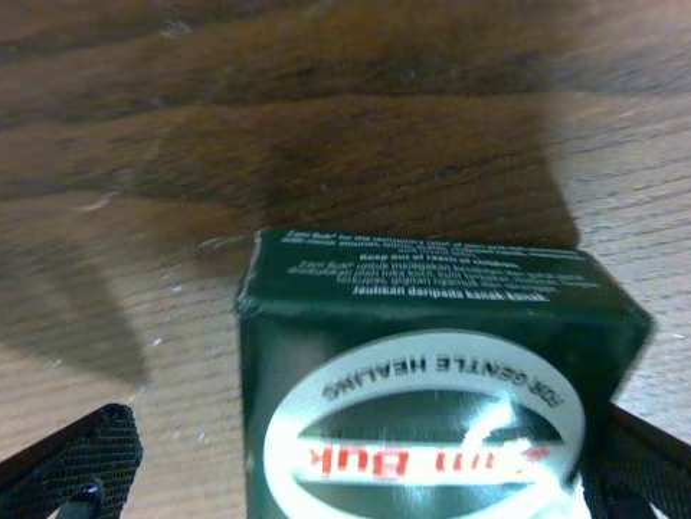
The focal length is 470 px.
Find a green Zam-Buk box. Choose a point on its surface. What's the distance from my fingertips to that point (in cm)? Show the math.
Where the fingertips would meet: at (342, 426), depth ≈ 9.5 cm
Green Zam-Buk box: at (439, 352), depth ≈ 6.9 cm
Ahead = object depth - fingertip depth = 6.9 - 9.5 = -2.6 cm
Right of the fingertips ≈ 1.5 cm
Down from the fingertips ≈ -2.0 cm
Total distance = sqrt(ahead^2 + right^2 + down^2) = sqrt((-2.6)^2 + 1.5^2 + (-2.0)^2) = 3.6 cm
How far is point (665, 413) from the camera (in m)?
0.114
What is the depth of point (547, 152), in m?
0.084
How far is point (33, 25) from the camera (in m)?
0.073
